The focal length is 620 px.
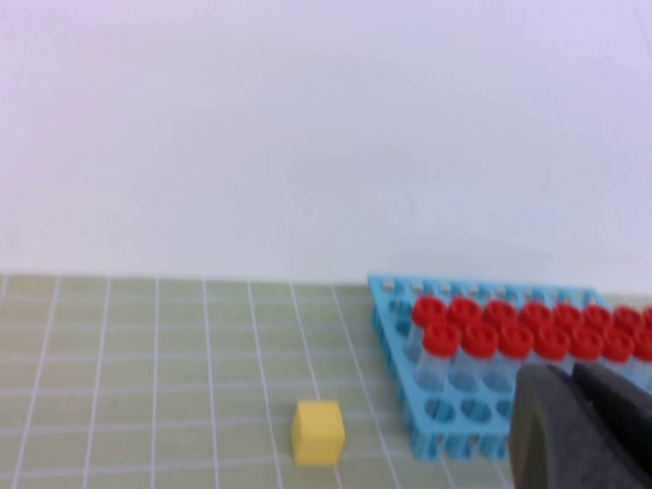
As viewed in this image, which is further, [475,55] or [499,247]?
[499,247]

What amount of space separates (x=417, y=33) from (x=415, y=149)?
0.118 metres

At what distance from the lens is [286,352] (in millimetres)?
684

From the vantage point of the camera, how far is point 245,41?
0.597m

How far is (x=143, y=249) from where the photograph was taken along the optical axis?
0.719 meters

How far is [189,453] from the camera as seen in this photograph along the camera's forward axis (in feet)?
1.799

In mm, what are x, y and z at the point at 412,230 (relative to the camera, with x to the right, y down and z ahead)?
(96, -24, 708)

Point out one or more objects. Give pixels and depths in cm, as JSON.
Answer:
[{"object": "rack", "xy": [397, 307], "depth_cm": 68.5}]

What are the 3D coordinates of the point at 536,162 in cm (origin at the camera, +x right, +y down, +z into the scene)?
(22.4, -9.6, 67.0)

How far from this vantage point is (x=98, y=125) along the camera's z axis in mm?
629

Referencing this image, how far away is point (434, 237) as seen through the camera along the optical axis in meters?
0.715

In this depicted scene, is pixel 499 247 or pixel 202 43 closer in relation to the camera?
pixel 202 43

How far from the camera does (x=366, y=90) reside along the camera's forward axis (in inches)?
24.49

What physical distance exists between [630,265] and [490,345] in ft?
1.151

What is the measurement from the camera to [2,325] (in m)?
0.638

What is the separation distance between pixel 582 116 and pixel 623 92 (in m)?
0.046

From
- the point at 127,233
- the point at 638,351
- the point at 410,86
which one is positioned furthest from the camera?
the point at 127,233

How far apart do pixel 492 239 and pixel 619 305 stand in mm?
195
